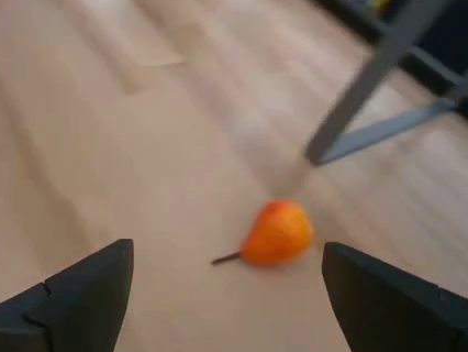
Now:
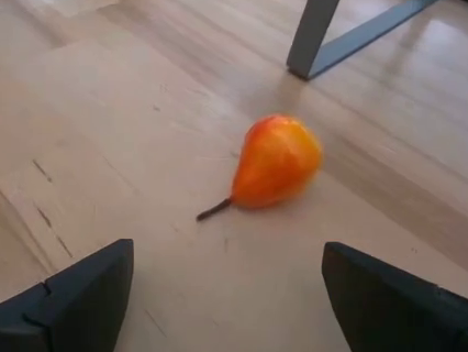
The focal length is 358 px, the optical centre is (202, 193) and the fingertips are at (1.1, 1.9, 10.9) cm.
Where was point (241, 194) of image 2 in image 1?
[248, 252]
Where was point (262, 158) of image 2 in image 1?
[268, 230]
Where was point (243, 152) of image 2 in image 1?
[255, 221]
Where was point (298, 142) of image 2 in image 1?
[296, 225]
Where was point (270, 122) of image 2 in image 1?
[279, 205]
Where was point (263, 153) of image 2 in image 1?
[270, 226]
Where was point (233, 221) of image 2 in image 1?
[238, 271]
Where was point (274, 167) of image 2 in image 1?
[276, 239]
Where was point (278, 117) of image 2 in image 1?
[285, 202]
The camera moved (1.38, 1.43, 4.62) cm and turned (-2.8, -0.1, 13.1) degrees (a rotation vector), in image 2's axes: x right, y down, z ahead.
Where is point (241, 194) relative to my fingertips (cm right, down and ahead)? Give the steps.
Match in image 1: (248, 252)
Lens distortion: small
Without the rotation = (248, 252) rotated by (2.8, 0.1, -13.1) degrees = (258, 222)
Parallax in y = 222 - 194 = 28 px
Pixels from centre = 222 - 193 = 29 px
Depth = (focal length * move down - pixels from centre * move ahead) / parallax = (358 * 1.43 - 29 * 4.62) / 28 = (511.94 - 133.98) / 28 = 377.96 / 28 = 13.5 cm
Right of the camera = (x - centre x) * depth / focal length = (241 - 202) * 13.5 / 358 = 1.5 cm
Down from the camera = (y - centre y) * depth / focal length = (194 - 193) * 13.5 / 358 = 0.0 cm
From the fingertips = (right, down, depth) - fingertips = (1.5, 0.0, 13.5) - (1.1, 1.9, 10.9) = (0.4, -1.9, 2.6) cm
Would closing now pinch that exact spot? no
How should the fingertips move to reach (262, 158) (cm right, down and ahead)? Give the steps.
Match in image 1: (268, 230)
Lens distortion: small
Without the rotation = (268, 230) rotated by (2.8, 0.1, -13.1) degrees = (273, 197)
Parallax in y = 197 - 158 = 39 px
Pixels from centre = 197 - 193 = 4 px
Depth = (focal length * move down - pixels from centre * move ahead) / parallax = (358 * 1.43 - 4 * 4.62) / 39 = (511.94 - 18.48) / 39 = 493.46 / 39 = 12.7 cm
Right of the camera = (x - centre x) * depth / focal length = (262 - 202) * 12.7 / 358 = 2.1 cm
Down from the camera = (y - centre y) * depth / focal length = (158 - 193) * 12.7 / 358 = -1.2 cm
From the fingertips = (right, down, depth) - fingertips = (2.1, -1.2, 12.7) - (1.1, 1.9, 10.9) = (1.0, -3.1, 1.8) cm
Would closing now pinch that exact spot? no
